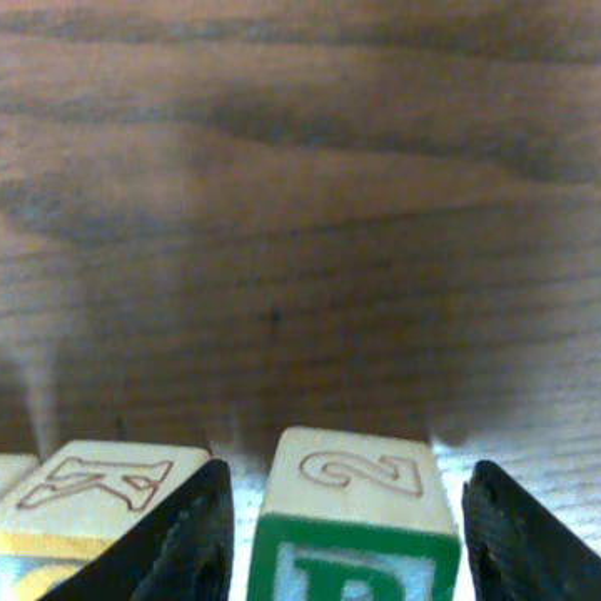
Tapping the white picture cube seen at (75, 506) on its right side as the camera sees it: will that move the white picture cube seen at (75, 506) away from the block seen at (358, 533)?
yes
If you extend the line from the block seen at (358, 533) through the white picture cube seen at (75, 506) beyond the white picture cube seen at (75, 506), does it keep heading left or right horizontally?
left
